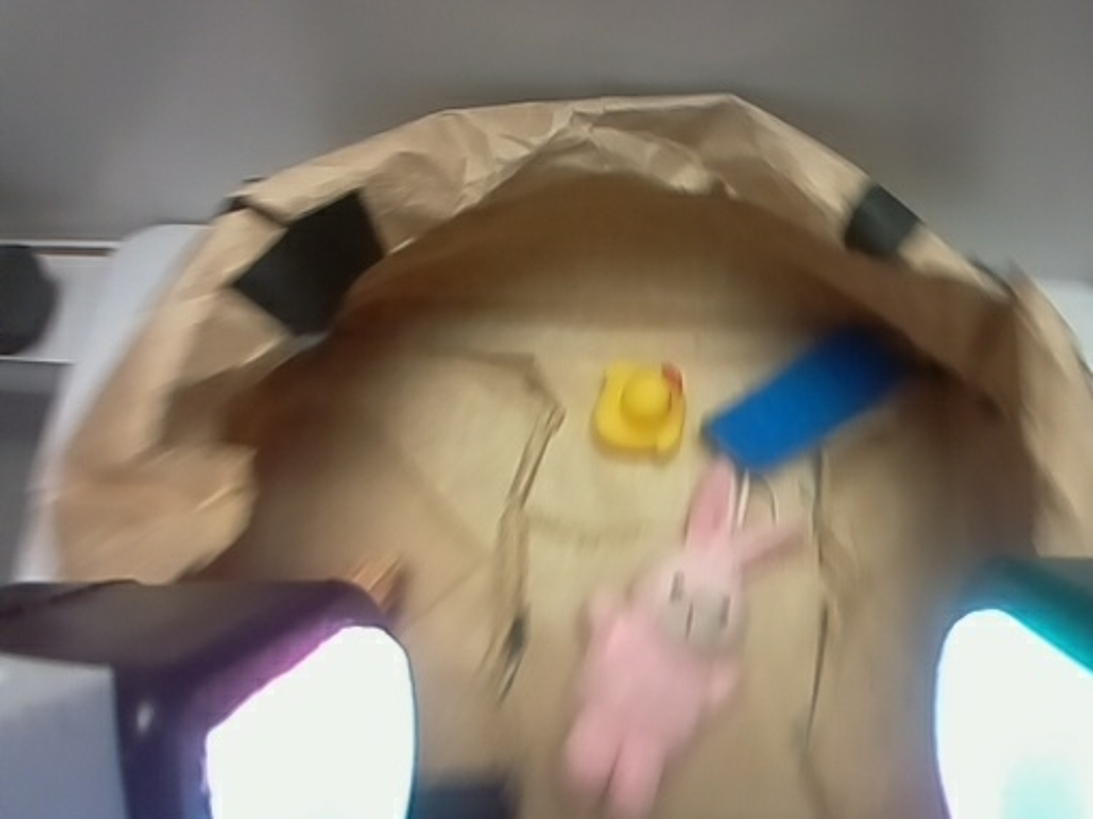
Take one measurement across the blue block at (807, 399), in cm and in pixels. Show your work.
True size ≈ 2.7 cm
Edge pixels: (786, 368), (830, 433)
Apparent size = √((830 − 786)² + (433 − 368)²) = 78 px
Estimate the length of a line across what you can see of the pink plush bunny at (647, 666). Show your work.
True size ≈ 9.3 cm
Edge pixels: (570, 778), (743, 529)
Apparent size = √((743 − 570)² + (778 − 529)²) = 303 px
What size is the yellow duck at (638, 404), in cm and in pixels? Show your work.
True size ≈ 3.0 cm
Edge pixels: (636, 451), (641, 363)
Apparent size = √((641 − 636)² + (451 − 363)²) = 88 px
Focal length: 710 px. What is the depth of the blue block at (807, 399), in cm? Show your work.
Depth = focal length × true size ÷ apparent size = 710 × 2.7 ÷ 78 = 24.6 cm
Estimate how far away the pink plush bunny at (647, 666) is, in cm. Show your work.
Depth = focal length × true size ÷ apparent size = 710 × 9.3 ÷ 303 = 21.8 cm
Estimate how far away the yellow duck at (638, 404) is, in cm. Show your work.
Depth = focal length × true size ÷ apparent size = 710 × 3.0 ÷ 88 = 24.2 cm
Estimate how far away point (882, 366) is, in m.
0.248
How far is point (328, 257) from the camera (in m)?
0.168
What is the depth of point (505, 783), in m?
0.208
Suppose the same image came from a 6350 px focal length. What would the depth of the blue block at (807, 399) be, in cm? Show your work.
Depth = focal length × true size ÷ apparent size = 6350 × 2.7 ÷ 78 = 219.8 cm
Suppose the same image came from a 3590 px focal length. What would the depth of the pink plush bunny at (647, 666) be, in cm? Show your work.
Depth = focal length × true size ÷ apparent size = 3590 × 9.3 ÷ 303 = 110.2 cm
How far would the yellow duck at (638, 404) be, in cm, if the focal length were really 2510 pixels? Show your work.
Depth = focal length × true size ÷ apparent size = 2510 × 3.0 ÷ 88 = 85.6 cm
